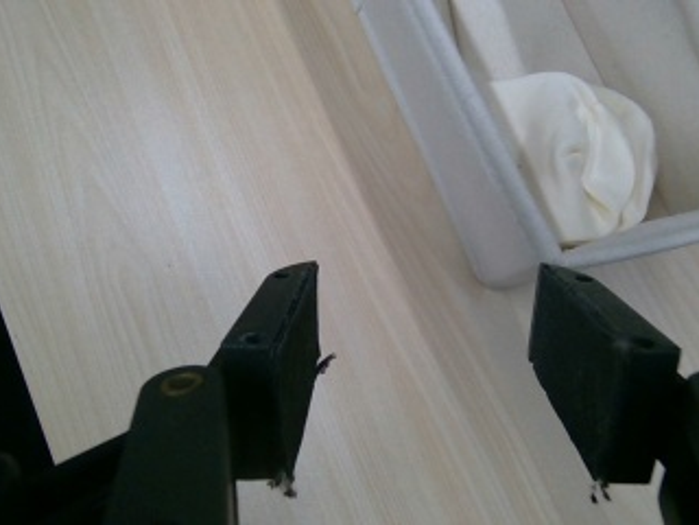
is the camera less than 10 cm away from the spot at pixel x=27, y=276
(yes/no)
no

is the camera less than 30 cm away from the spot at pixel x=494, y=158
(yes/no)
yes

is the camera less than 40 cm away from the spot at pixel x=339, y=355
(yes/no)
yes

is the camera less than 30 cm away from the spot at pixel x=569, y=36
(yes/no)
yes

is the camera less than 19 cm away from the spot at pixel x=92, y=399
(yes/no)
no

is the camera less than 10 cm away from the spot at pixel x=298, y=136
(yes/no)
no

